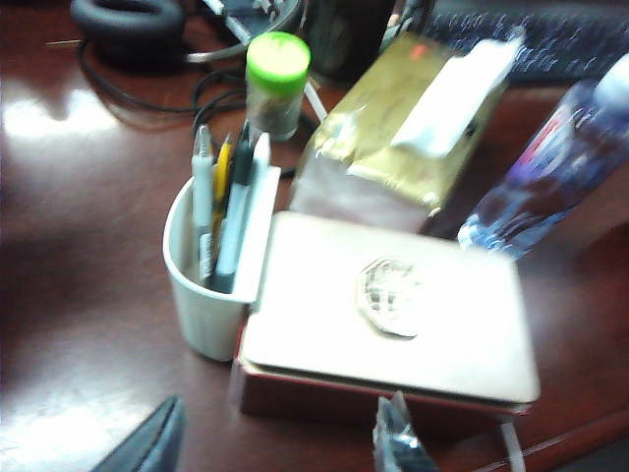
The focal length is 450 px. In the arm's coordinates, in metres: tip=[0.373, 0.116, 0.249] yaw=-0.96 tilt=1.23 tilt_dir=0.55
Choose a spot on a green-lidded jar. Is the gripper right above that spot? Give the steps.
Green-lidded jar: at (278, 56)
Spot straight below the gripper: below the image
Offset right in the image ≈ -0.016 m
Offset up in the image ≈ 0.308 m
Image right, in the arm's axes = (cos(yaw), sin(yaw)) = (cos(-0.96), sin(-0.96)) = (0.574, -0.819)
Image up, in the arm's axes = (-sin(yaw), cos(yaw)) = (0.819, 0.574)
Move = offset right × image right + offset up × image up = -0.016 × (0.574, -0.819) + 0.308 × (0.819, 0.574) = (0.243, 0.190) m
Target = tip + move = (0.373, 0.116) + (0.243, 0.190) = (0.616, 0.306) m
Length of the move = √(0.243² + 0.190²) = 0.308 m
Lined up (within 0.02 m)? 0.308 ≥ 0.02, so no
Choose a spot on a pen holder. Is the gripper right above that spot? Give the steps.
Pen holder: at (210, 315)
Spot straight below the gripper: below the image
Offset right in the image ≈ -0.032 m
Offset up in the image ≈ 0.082 m
Image right, in the arm's axes = (cos(yaw), sin(yaw)) = (cos(-0.96), sin(-0.96)) = (0.574, -0.819)
Image up, in the arm's axes = (-sin(yaw), cos(yaw)) = (0.819, 0.574)
Move = offset right × image right + offset up × image up = -0.032 × (0.574, -0.819) + 0.082 × (0.819, 0.574) = (0.049, 0.073) m
Target = tip + move = (0.373, 0.116) + (0.049, 0.073) = (0.422, 0.189) m
Length of the move = √(0.049² + 0.073²) = 0.088 m
Lined up (within 0.02 m)? 0.088 ≥ 0.02, so no
